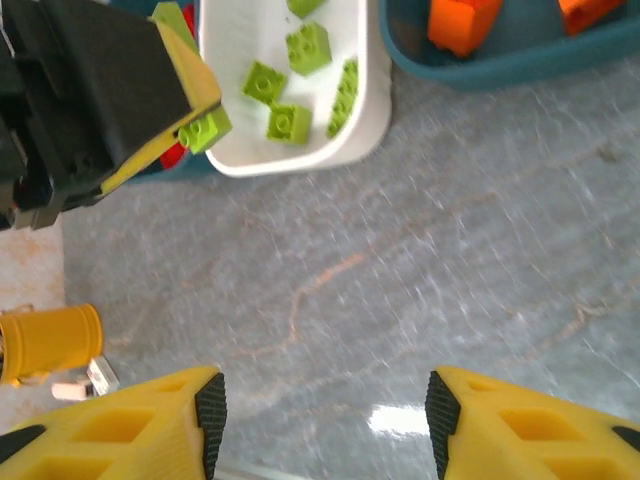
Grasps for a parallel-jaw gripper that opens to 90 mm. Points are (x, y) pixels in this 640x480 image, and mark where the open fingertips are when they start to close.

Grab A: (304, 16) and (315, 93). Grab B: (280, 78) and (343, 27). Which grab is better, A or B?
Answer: A

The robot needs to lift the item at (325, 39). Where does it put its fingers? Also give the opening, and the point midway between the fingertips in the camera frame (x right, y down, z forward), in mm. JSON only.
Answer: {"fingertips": [[308, 98], [315, 9]], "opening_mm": 77, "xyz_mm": [-11, -161, 342]}

